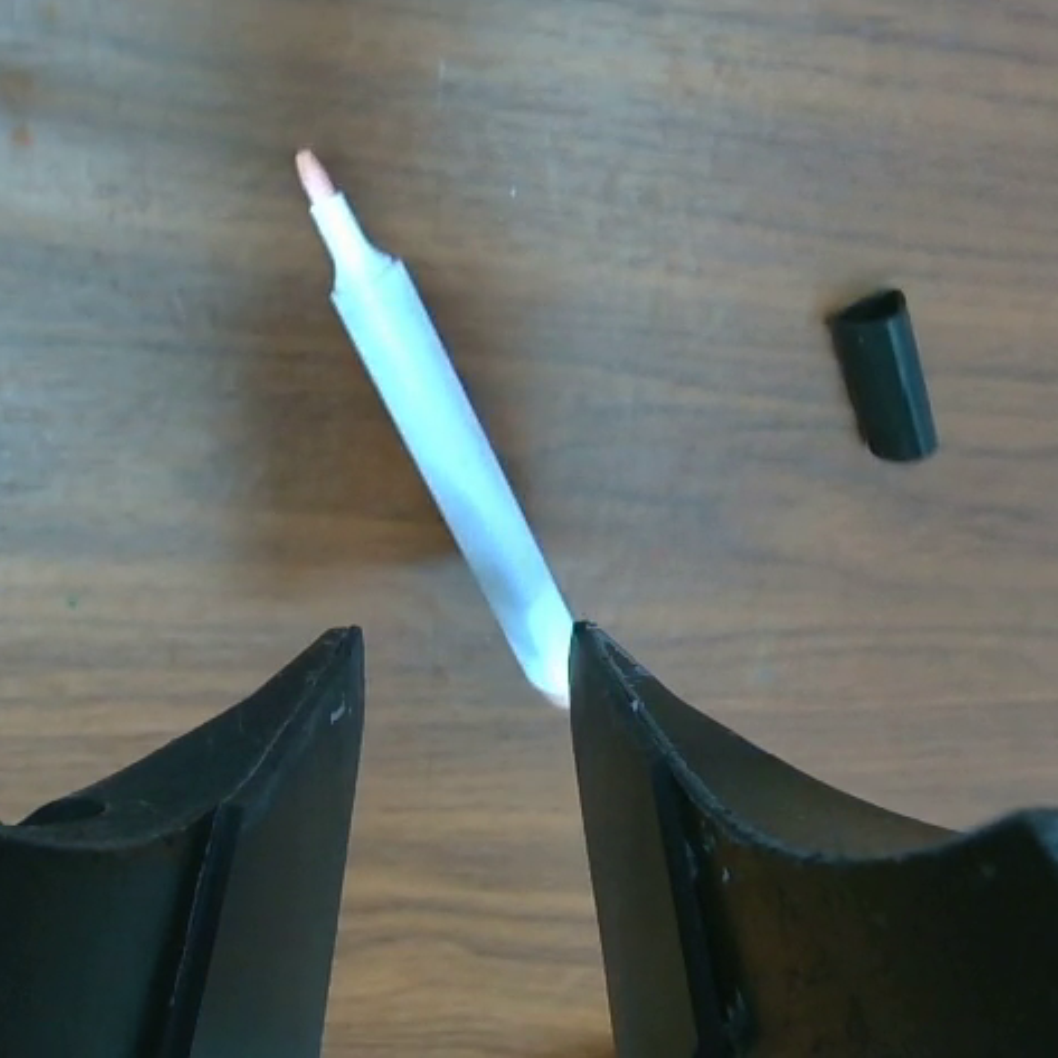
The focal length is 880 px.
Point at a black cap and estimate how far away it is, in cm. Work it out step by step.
Pixel: (884, 376)
Edge pixels: (862, 299), (909, 462)
Apparent size = √((909 - 862)² + (462 - 299)²) = 170 px
Real size ≈ 3.2 cm
Depth = focal length × real size / apparent size = 880 × 3.2 / 170 = 16.6 cm
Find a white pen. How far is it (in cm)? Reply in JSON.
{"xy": [435, 412], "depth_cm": 15.1}
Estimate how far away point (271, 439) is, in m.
0.156
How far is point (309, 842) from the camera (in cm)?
9.9
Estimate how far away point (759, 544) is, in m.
0.180
